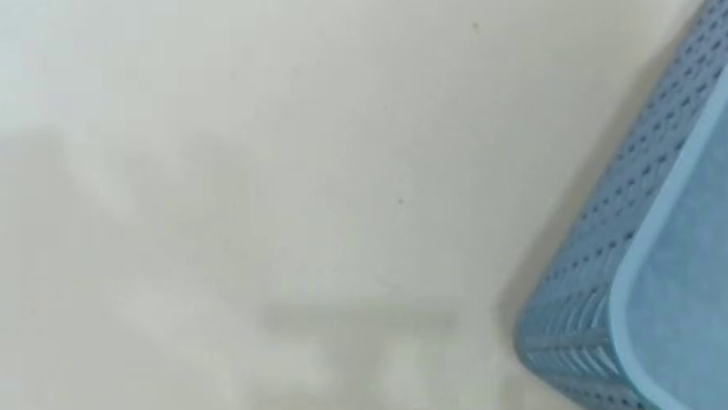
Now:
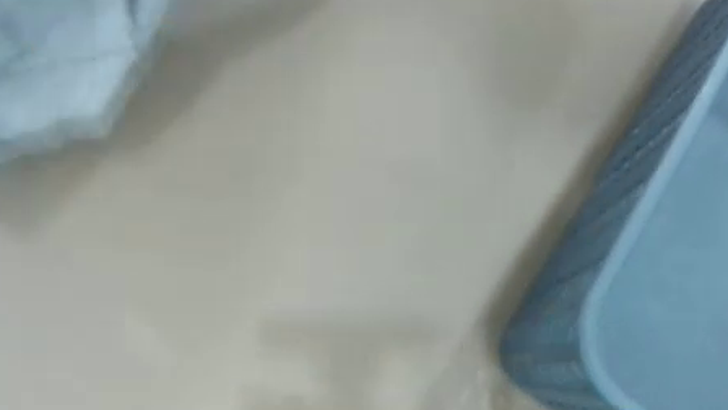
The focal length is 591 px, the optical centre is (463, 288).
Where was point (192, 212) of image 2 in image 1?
[193, 192]
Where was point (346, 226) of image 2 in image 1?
[354, 206]
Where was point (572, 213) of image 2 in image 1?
[590, 194]
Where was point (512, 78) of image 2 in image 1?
[526, 56]
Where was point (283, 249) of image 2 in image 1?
[288, 230]
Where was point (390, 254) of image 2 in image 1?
[400, 235]
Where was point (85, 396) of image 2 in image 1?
[80, 384]
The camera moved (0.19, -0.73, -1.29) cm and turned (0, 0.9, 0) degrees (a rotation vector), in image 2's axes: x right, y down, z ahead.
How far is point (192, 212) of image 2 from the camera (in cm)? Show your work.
Same point in image 1: (193, 192)
Lens distortion: too large to triangulate
Depth by eye ≈ 25.0 cm
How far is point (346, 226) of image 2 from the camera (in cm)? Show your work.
Same point in image 1: (354, 206)
Lens distortion: small
With the camera's turn undone = (354, 206) rotated by (0, -0.9, 0) degrees = (344, 206)
Parallax in y = 206 - 226 = -20 px
Pixels from centre = 206 - 288 = -82 px
Depth = (focal length * move down - pixels from centre * move ahead) / parallax = (591 * (-0.73) - (-82) * (-1.29)) / (-20) = (-431.43 - 105.78) / (-20) = -537.21 / (-20) = 26.9 cm
